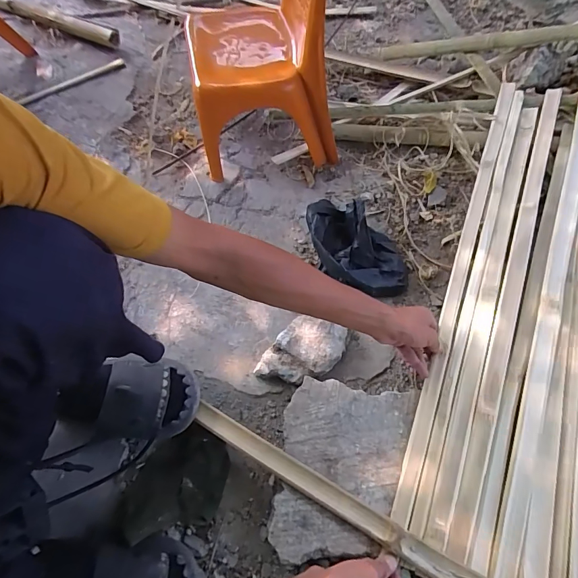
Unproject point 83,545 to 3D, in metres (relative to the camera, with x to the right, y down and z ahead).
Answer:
(-0.297, 0.371, 0.558)

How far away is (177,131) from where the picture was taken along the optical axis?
3.441 ft

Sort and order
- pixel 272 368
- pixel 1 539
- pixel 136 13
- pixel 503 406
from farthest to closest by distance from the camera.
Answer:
pixel 136 13, pixel 272 368, pixel 503 406, pixel 1 539

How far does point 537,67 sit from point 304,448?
94.8 cm

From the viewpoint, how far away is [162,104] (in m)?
1.12

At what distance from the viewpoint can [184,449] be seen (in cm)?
65.1

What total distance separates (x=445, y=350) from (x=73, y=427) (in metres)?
0.62

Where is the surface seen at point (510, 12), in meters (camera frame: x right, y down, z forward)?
(0.593, -0.741, 1.036)

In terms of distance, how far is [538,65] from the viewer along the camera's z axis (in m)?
0.86

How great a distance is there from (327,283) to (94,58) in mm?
1223

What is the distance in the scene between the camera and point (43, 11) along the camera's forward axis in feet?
4.47

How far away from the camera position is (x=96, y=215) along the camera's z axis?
324 millimetres

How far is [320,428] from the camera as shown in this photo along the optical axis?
2.043 feet

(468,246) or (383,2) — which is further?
(383,2)

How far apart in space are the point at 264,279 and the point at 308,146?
1.852 ft

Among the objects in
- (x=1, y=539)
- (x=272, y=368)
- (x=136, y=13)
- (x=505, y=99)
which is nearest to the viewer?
(x=1, y=539)

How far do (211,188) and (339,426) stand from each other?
0.62 metres

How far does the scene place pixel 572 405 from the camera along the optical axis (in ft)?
1.95

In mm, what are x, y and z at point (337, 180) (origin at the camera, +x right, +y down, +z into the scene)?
(115, -255, 911)

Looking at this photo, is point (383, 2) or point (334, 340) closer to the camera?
point (334, 340)

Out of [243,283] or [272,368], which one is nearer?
[243,283]

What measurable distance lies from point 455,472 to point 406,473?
0.07 meters

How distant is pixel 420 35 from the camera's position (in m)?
1.09
